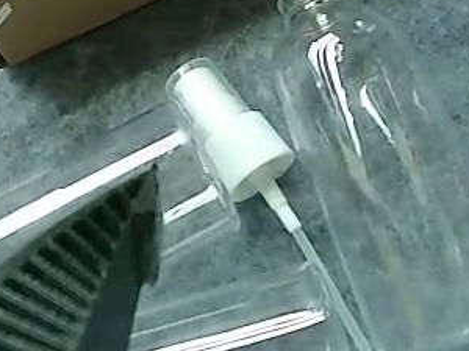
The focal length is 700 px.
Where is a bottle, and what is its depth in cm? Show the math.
Position in the image: (371, 139)
Opposite edges: (314, 182), (445, 131)
Size in pixels = sqrt((445 - 314)^2 + (182 - 131)^2) = 141 px
Actual size: about 4.2 cm
Distance from the camera = focal length * actual size / size in pixels = 700 * 4.2 / 141 = 20.9 cm
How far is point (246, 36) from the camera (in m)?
0.232
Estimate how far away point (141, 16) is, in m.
0.240
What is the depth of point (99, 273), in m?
0.105
